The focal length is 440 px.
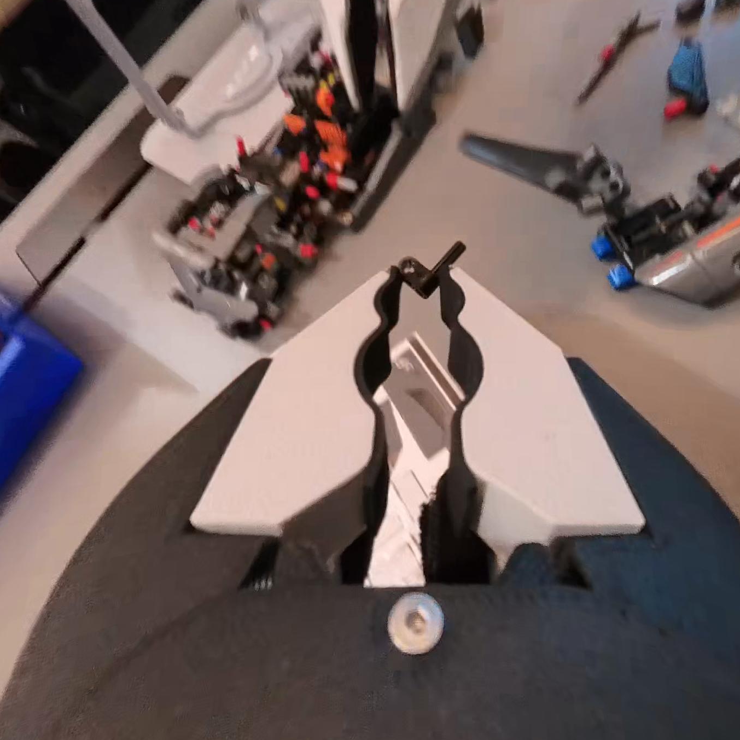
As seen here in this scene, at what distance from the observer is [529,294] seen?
212 mm

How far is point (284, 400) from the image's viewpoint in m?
0.087

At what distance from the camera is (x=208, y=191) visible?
0.279 m

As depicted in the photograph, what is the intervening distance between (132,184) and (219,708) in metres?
0.499

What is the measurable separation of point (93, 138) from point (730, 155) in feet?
2.000

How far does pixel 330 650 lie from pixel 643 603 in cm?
3.8

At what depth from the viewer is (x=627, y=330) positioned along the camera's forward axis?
18.5 centimetres

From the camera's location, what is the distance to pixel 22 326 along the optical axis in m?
0.344

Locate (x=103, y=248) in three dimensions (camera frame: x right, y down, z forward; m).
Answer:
(-0.235, -0.114, 0.414)

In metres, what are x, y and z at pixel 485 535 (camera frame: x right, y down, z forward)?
(0.020, 0.027, 0.077)

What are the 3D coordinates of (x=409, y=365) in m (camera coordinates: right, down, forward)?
(0.022, -0.004, 0.232)

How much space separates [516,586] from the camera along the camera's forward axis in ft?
0.187

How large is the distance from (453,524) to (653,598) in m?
0.135

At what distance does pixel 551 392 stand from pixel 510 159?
4.15 inches

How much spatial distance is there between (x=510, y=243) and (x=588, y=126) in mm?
84

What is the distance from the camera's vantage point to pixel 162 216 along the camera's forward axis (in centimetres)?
39.0

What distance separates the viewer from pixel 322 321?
0.352 feet

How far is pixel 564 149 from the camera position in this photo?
22.6 centimetres
